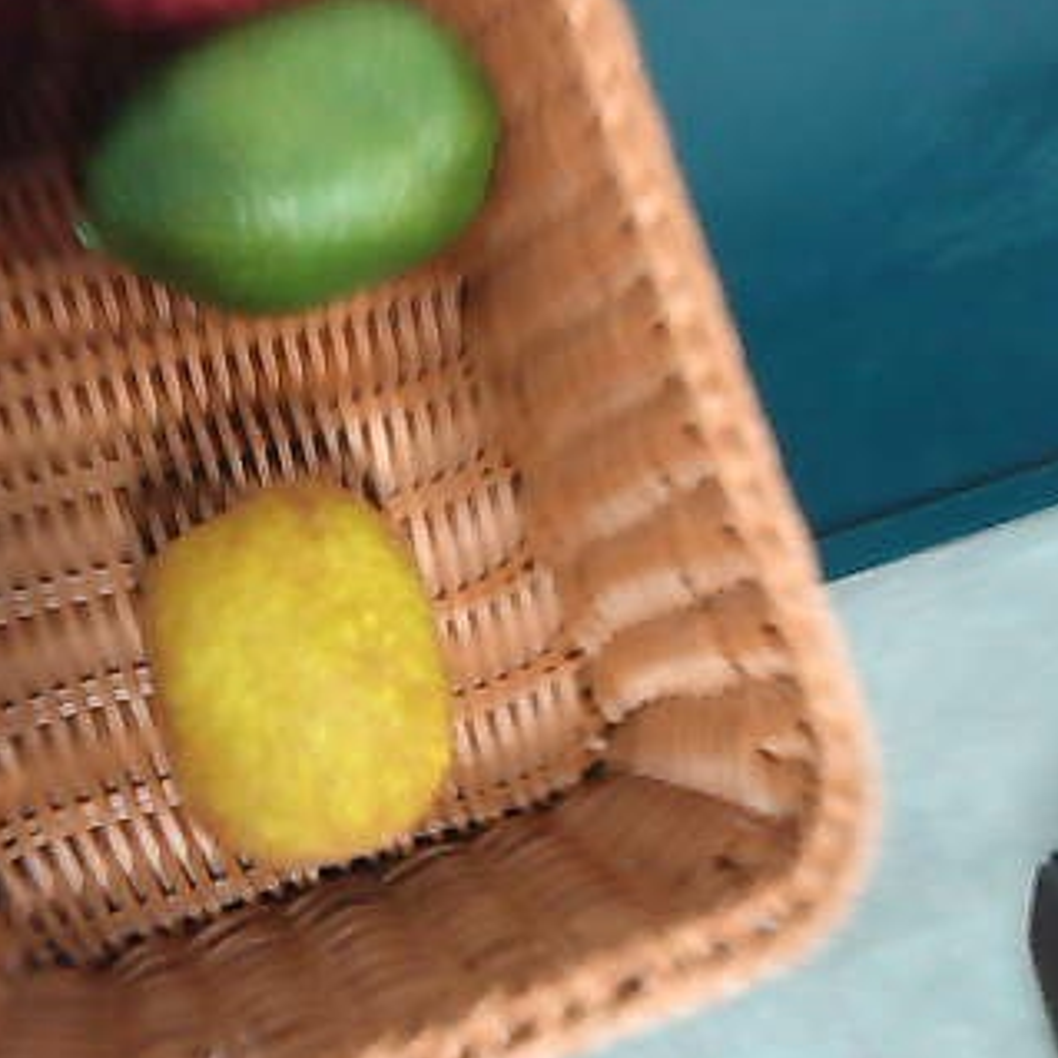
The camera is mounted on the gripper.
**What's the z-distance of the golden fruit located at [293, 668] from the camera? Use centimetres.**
26.4 centimetres

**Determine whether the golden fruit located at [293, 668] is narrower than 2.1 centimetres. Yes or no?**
No

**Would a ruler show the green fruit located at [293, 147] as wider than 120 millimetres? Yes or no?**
No

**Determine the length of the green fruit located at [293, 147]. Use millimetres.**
81 millimetres

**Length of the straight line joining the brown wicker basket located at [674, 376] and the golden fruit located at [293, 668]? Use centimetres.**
9.0 centimetres

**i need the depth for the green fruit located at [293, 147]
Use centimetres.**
27.7 centimetres

